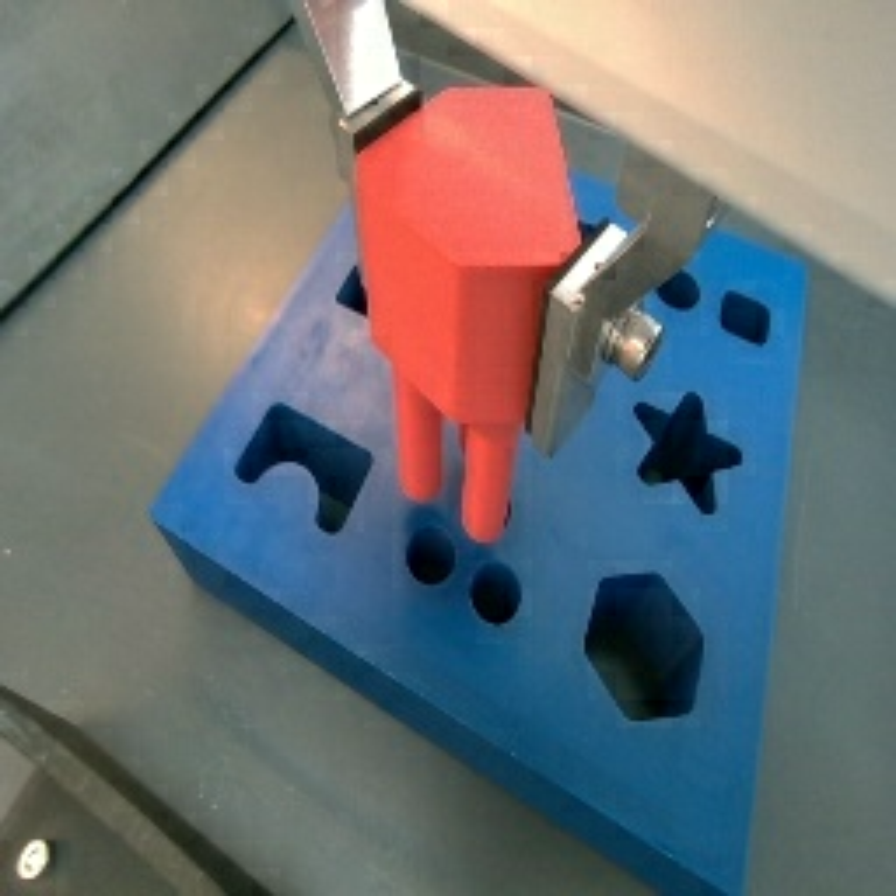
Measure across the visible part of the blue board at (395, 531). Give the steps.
Actual size ≈ 23.9 cm
Edge pixels: (155, 506), (775, 571)
Size in the image = √((775 − 155)² + (571 − 506)²) = 623 px
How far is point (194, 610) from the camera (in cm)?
24.9
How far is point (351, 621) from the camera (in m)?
0.20
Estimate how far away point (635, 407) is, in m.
0.24
